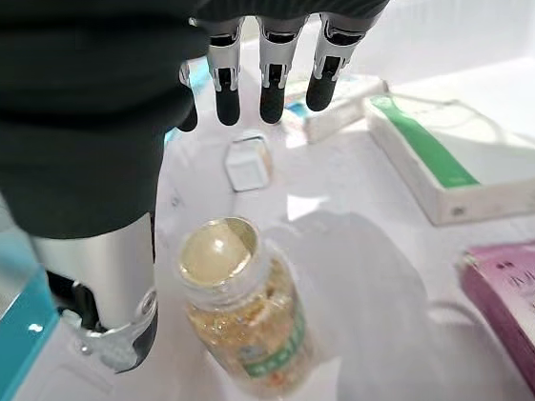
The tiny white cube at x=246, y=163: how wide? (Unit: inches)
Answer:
Probably around 2.1 in.
